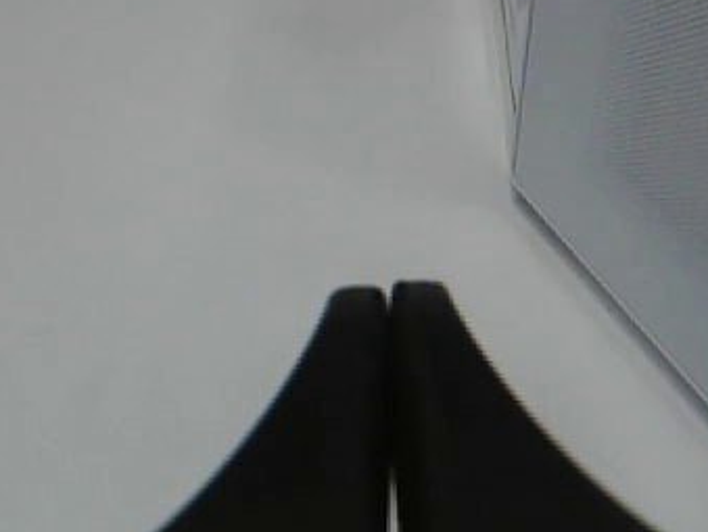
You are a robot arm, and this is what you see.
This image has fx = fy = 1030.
(1) How far back from the lens is point (345,422)?
Solution: Around 9.0 cm.
(2) Tell me the distance between point (322,510) and point (264,117).
Solution: I'd say 44.2 cm.
(3) Which is farther out, point (322,510) or point (431,182)?
Solution: Point (431,182), I'd say.
(4) How far back from the lens is point (621,297)?
Solution: Maybe 41.5 cm.
(5) How far does the camera sit from point (331,368)?
Solution: Depth: 9.9 cm.
(6) What's the depth to point (475,234)?
Solution: That's 45.2 cm.
(7) Give me the depth of point (264,117).
Solution: 50.8 cm, roughly.
